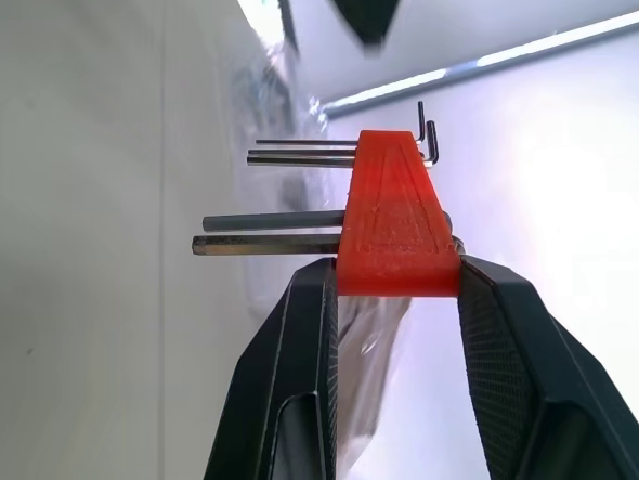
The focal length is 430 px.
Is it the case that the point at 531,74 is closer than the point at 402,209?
No

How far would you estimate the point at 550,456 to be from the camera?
6.0cm

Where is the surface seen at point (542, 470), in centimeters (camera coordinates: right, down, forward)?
(3.2, 3.4, 6.1)

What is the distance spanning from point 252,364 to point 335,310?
2.4cm

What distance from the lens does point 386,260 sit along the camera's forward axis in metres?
0.093

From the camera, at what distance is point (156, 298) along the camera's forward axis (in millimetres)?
253

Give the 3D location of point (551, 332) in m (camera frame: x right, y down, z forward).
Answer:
(0.036, 0.014, 0.066)

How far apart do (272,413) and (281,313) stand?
1.9 cm

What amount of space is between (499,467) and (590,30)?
103.8cm

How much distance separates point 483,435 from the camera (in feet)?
0.247

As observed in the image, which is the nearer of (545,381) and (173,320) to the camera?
(545,381)

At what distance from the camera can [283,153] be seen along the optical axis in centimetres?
15.3

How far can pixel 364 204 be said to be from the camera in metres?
0.109

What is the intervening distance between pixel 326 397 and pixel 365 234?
46 millimetres

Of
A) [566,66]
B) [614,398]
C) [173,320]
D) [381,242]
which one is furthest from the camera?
[566,66]

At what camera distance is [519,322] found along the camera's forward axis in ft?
0.222

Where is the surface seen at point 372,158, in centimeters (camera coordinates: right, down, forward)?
(1.5, -2.4, 12.5)

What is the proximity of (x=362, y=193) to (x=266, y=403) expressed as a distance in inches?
2.56

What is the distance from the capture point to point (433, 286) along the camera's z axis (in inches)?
3.58

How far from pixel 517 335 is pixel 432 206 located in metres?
0.047

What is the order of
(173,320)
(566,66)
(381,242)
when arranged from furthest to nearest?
(566,66) → (173,320) → (381,242)

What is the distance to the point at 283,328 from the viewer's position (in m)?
0.071

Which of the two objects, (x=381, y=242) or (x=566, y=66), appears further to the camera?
(x=566, y=66)
